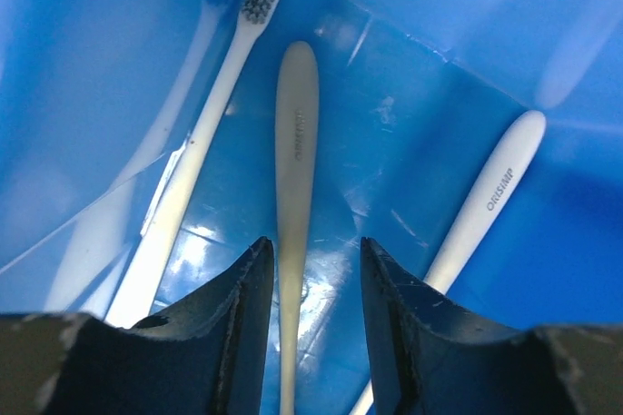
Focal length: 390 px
remaining end effector advance to the thin white toothbrush at (298,74)?
Answer:
4.2 centimetres
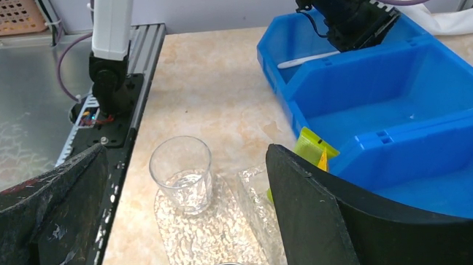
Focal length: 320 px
remaining end effector advance to the blue divided bin at (434,167)?
Answer:
12.9 centimetres
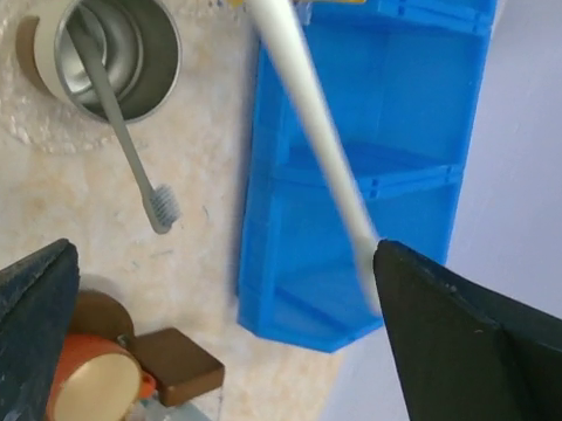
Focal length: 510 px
remaining end effector advance to the metal cup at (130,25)?
Answer:
20.6 centimetres
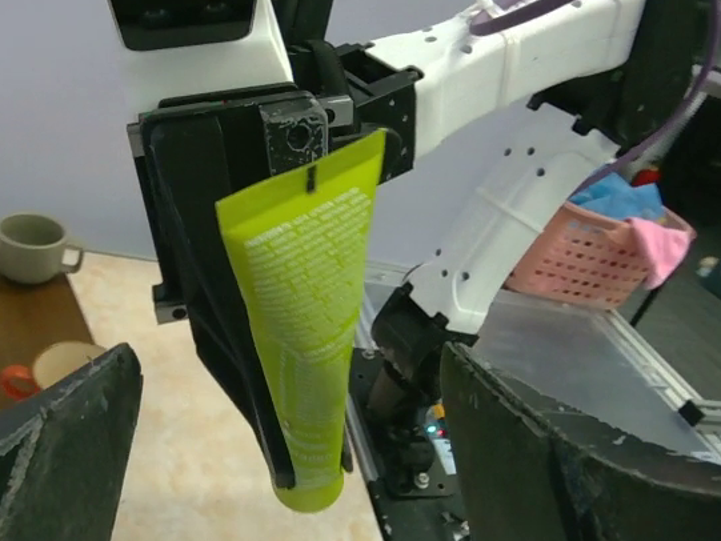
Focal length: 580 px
remaining end effector advance to the yellow tube?
Answer:
0.9 centimetres
